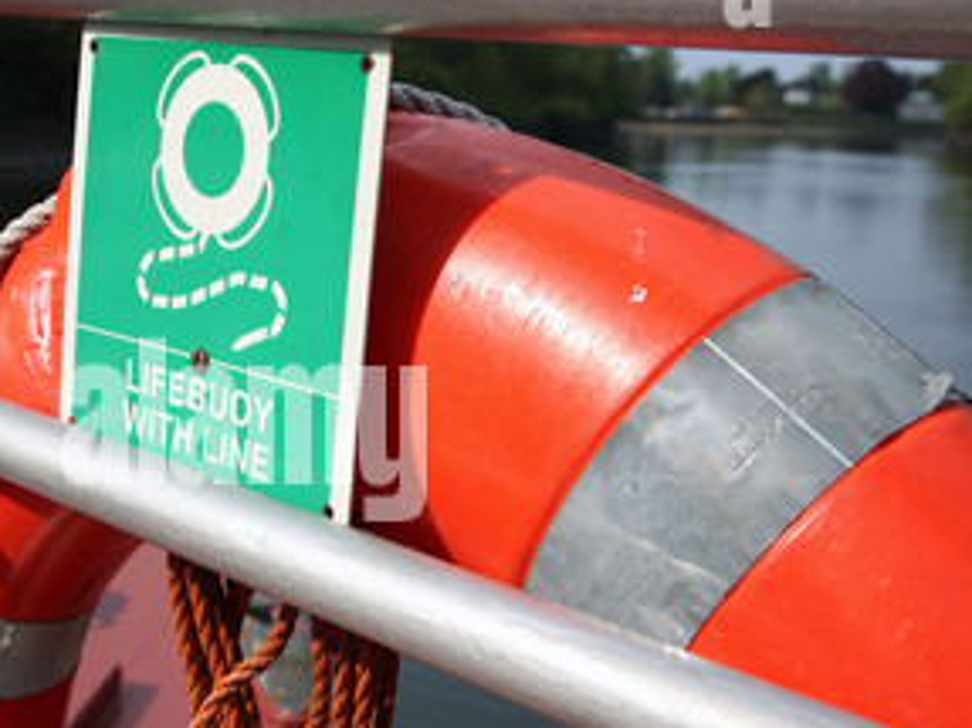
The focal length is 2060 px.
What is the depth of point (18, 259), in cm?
150.0
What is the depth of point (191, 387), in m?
1.277
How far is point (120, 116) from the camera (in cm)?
130.7
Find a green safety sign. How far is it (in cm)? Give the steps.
Pixel: (225, 252)
Opposite edges: (221, 35), (235, 482)
Apparent size = sqrt((235 - 221)**2 + (482 - 35)**2) = 447 px
Physical size ~ 27.0 cm
Depth = focal length * physical size / apparent size = 2060 * 27.0 / 447 = 124.4 cm
